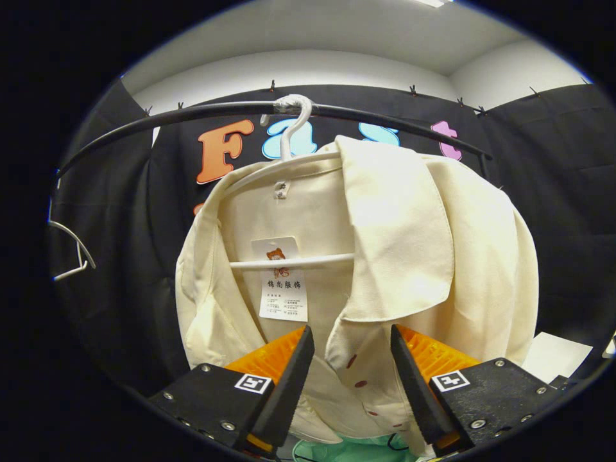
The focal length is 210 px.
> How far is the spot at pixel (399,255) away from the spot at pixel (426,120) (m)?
1.238
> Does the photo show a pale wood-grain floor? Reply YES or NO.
NO.
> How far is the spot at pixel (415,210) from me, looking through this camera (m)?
0.115
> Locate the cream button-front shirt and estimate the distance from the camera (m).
(399,251), 0.109 meters
